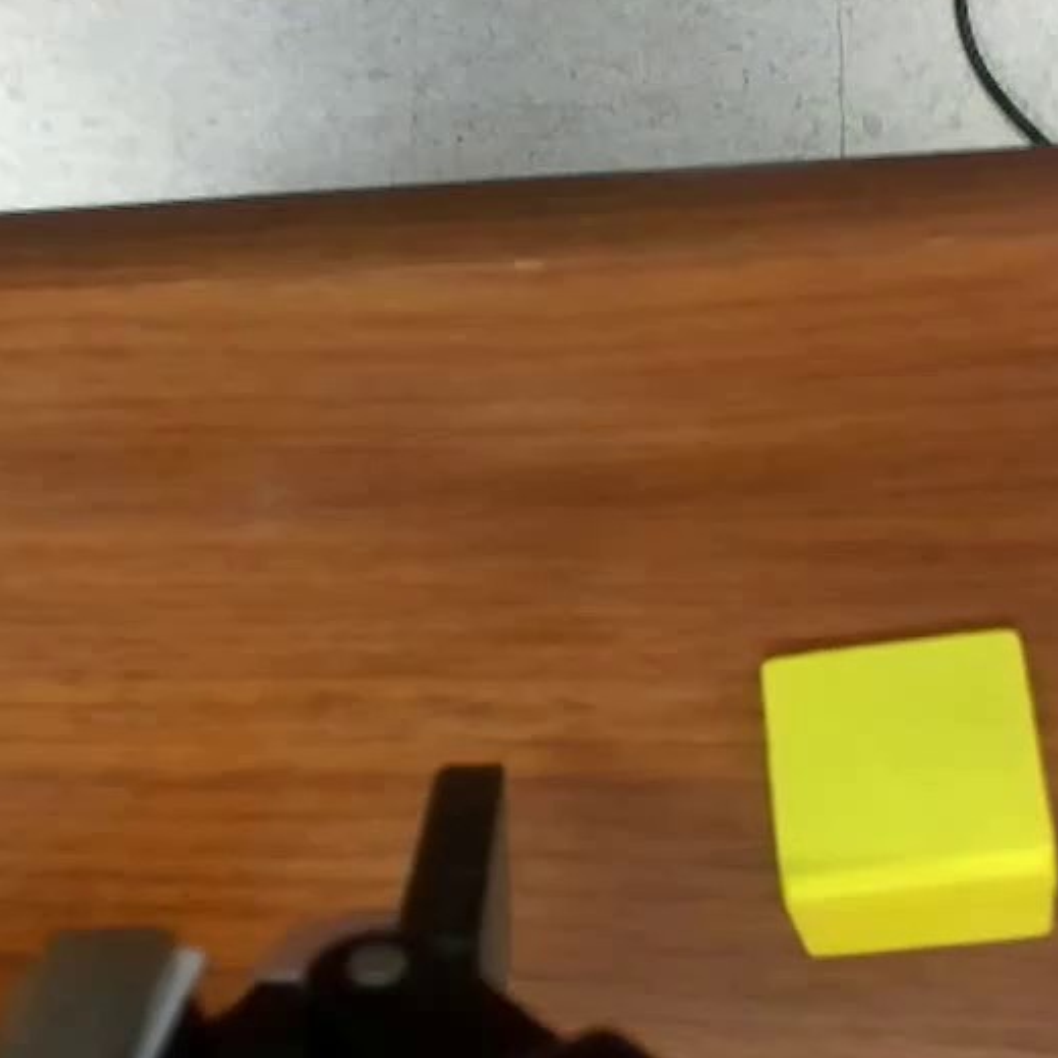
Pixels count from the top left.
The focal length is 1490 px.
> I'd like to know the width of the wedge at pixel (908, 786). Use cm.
~3.1 centimetres
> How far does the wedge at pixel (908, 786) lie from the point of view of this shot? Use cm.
~16.9 centimetres
